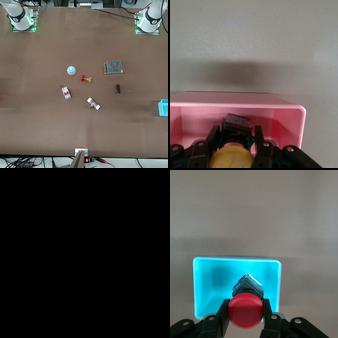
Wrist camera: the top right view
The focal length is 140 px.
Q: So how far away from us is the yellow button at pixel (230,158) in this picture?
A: 10.7 centimetres
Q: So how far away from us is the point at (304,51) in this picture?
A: 19.3 centimetres
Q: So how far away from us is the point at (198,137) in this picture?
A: 18.9 centimetres
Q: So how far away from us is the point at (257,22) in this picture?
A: 17.7 centimetres
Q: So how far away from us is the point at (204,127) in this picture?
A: 18.8 centimetres
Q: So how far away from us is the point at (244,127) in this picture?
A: 15.1 centimetres
